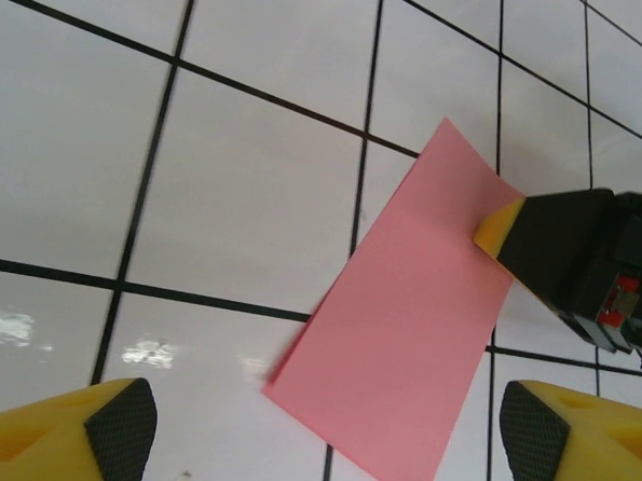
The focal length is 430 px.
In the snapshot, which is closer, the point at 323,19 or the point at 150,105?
the point at 150,105

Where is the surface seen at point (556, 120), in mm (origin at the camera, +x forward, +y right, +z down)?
(312, 173, -89)

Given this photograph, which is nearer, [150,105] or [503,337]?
[150,105]

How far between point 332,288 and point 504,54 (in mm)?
218

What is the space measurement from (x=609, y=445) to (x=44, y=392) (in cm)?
16.2

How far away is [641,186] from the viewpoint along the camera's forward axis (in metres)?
0.355

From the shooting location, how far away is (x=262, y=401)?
179mm

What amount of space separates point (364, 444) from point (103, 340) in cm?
12.3

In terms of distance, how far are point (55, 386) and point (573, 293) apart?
0.212 meters

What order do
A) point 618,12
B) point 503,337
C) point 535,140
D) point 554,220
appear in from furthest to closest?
point 618,12 → point 535,140 → point 503,337 → point 554,220

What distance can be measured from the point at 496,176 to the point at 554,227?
78 millimetres

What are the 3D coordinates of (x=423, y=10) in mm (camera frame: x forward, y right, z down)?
(266, 64, -144)

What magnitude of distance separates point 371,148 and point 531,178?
0.130 meters

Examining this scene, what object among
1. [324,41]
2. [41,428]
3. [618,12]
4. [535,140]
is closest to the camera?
[41,428]

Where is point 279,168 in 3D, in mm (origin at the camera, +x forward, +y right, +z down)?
(201, -19, -34)

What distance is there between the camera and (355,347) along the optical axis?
203 mm

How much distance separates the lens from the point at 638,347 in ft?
0.554

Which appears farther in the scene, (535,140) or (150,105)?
(535,140)

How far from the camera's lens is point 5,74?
0.156 metres

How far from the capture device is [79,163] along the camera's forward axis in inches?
6.38

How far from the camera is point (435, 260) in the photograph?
235mm

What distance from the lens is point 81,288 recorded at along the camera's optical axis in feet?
0.510

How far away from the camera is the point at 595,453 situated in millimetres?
63
